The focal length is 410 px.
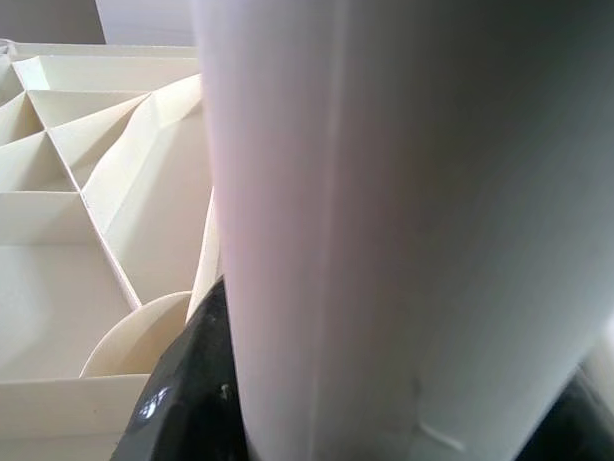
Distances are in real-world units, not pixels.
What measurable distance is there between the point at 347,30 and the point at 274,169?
0.018 meters

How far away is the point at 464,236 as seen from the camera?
45 mm

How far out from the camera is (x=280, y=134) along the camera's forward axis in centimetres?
4.7

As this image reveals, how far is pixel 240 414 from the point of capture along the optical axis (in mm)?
63

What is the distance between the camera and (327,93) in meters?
0.043

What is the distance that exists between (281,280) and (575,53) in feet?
0.134

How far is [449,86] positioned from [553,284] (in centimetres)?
2.9

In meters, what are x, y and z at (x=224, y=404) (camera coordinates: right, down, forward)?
(-0.012, 0.026, 0.060)

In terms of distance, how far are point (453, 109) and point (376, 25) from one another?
1.1 cm

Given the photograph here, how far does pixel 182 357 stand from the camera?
0.062 meters

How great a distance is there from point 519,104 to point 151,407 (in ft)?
0.198

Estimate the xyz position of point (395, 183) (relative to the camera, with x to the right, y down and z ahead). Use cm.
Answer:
(1.0, -0.5, 4.3)

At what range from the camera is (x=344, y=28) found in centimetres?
4.0

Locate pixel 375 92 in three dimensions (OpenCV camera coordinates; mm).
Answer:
(7, -14, 41)

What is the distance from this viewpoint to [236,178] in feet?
0.178

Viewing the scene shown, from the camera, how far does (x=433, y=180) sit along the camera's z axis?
0.139ft

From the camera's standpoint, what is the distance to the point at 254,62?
0.046m
